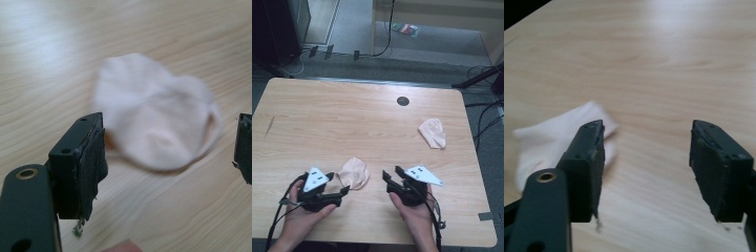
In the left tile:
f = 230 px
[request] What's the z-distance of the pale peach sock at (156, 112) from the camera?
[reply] 16.5 cm
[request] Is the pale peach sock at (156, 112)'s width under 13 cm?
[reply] Yes
